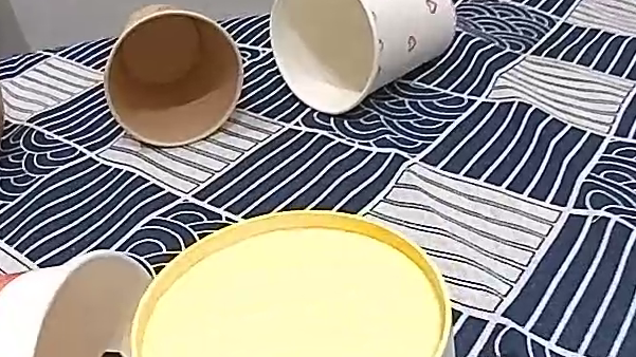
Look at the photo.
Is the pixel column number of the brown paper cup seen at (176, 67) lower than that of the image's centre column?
Yes.
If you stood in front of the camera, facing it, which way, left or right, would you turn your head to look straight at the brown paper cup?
Right.
